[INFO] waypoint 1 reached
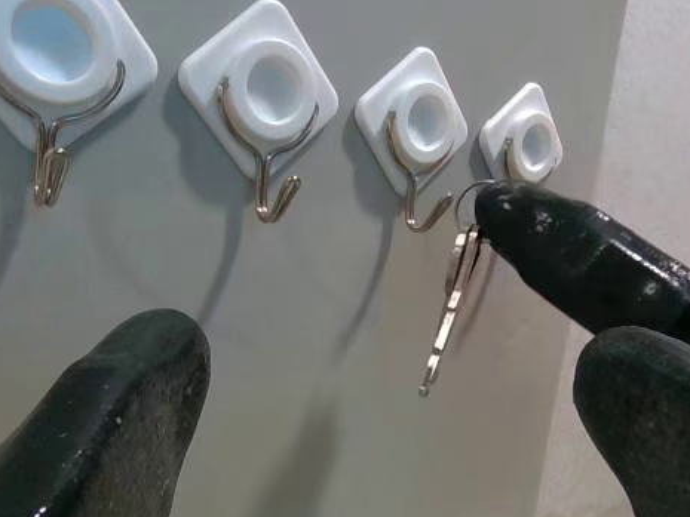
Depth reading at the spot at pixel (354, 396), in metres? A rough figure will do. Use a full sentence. Looking through the camera, the spot at pixel (354, 396) is about 0.24 m away.
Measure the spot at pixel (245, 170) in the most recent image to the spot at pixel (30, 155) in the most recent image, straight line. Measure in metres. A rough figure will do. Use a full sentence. The straight-line distance between the spot at pixel (245, 170) in the most recent image and the spot at pixel (30, 155) in the most recent image is 0.06 m.
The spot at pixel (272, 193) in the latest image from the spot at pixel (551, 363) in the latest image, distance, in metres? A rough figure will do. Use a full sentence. The distance from the spot at pixel (272, 193) in the latest image to the spot at pixel (551, 363) in the latest image is 0.19 m.
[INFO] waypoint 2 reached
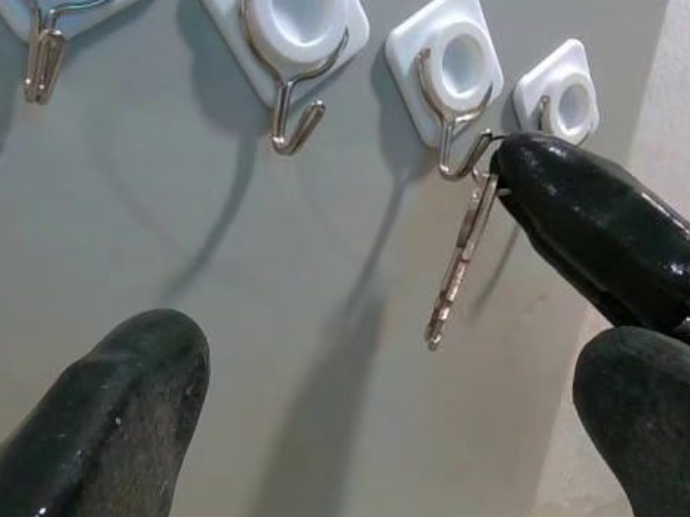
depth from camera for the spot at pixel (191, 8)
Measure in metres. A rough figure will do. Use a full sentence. The spot at pixel (191, 8) is at a depth of 0.16 m.
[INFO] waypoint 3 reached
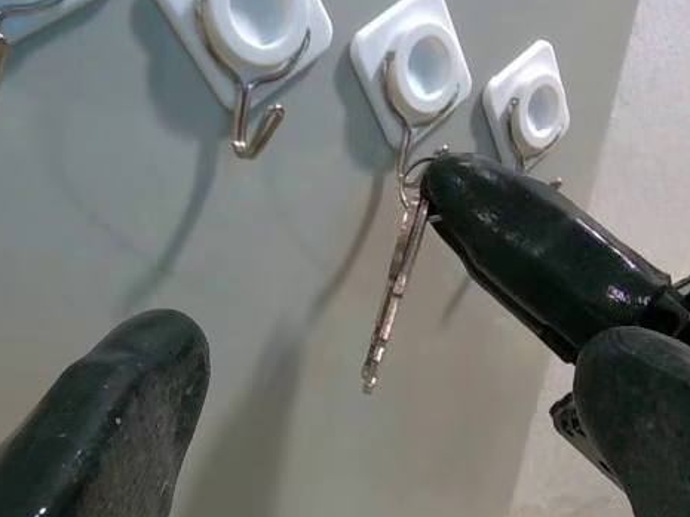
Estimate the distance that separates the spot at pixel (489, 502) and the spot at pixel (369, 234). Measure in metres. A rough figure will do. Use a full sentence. The spot at pixel (489, 502) and the spot at pixel (369, 234) are 0.17 m apart.
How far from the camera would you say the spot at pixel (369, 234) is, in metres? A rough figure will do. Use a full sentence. From the viewpoint of this photo, the spot at pixel (369, 234) is 0.22 m away.
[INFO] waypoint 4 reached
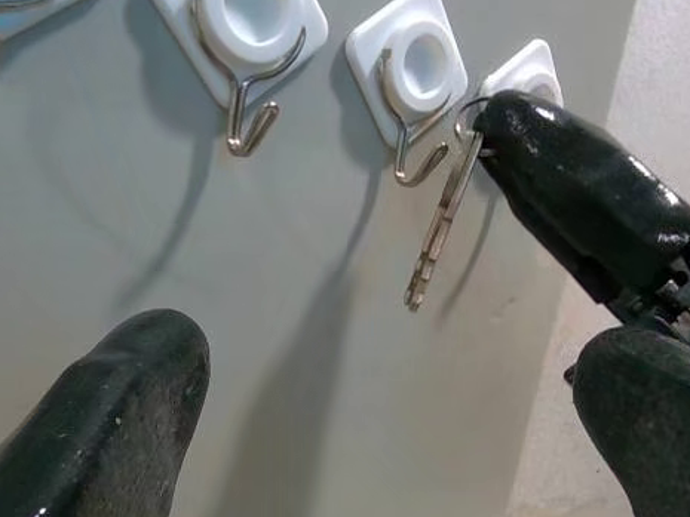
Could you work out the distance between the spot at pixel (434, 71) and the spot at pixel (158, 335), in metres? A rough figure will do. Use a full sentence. The spot at pixel (158, 335) lies at a distance from the spot at pixel (434, 71) of about 0.16 m.
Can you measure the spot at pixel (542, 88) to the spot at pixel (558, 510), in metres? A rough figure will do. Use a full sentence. The spot at pixel (542, 88) and the spot at pixel (558, 510) sit about 0.25 m from each other.
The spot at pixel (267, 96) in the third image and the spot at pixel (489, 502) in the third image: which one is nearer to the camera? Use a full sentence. Measured from the camera, the closer of the spot at pixel (267, 96) in the third image and the spot at pixel (489, 502) in the third image is the spot at pixel (267, 96) in the third image.
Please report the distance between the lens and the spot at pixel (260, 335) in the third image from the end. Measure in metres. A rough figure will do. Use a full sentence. Judging by eye, the spot at pixel (260, 335) in the third image from the end is 0.19 m from the camera.
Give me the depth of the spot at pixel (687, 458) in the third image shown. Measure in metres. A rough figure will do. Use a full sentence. The range from the camera to the spot at pixel (687, 458) in the third image shown is 0.07 m.
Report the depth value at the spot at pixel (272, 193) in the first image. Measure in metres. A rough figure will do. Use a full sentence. The estimated depth of the spot at pixel (272, 193) in the first image from the camera is 0.20 m.
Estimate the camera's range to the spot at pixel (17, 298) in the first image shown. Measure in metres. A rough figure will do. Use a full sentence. Relative to the camera, the spot at pixel (17, 298) in the first image shown sits at a depth of 0.16 m.
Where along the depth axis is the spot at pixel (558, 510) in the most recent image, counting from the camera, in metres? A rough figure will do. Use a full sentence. The spot at pixel (558, 510) in the most recent image has a depth from the camera of 0.36 m.
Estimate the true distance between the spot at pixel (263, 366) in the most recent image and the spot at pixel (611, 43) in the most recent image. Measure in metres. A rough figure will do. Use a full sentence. The direct distance between the spot at pixel (263, 366) in the most recent image and the spot at pixel (611, 43) in the most recent image works out to 0.21 m.
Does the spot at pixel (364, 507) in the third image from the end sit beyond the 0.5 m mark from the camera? No.
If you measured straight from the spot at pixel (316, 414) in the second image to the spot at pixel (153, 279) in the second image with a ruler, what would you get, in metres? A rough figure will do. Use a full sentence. The 3D distance between the spot at pixel (316, 414) in the second image and the spot at pixel (153, 279) in the second image comes to 0.08 m.
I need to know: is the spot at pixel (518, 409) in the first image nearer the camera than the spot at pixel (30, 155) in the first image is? No.
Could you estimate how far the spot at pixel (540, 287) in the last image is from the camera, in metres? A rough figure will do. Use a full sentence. The spot at pixel (540, 287) in the last image is at a depth of 0.28 m.
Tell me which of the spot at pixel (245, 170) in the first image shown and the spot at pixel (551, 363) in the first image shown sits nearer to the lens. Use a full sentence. Between the spot at pixel (245, 170) in the first image shown and the spot at pixel (551, 363) in the first image shown, the one more in the foreground is the spot at pixel (245, 170) in the first image shown.
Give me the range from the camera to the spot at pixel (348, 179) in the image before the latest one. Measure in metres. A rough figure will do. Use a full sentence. Relative to the camera, the spot at pixel (348, 179) in the image before the latest one sits at a depth of 0.21 m.
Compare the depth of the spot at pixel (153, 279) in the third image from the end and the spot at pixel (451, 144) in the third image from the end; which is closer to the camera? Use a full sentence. Looking at the spot at pixel (153, 279) in the third image from the end and the spot at pixel (451, 144) in the third image from the end, what sits nearer the lens is the spot at pixel (153, 279) in the third image from the end.
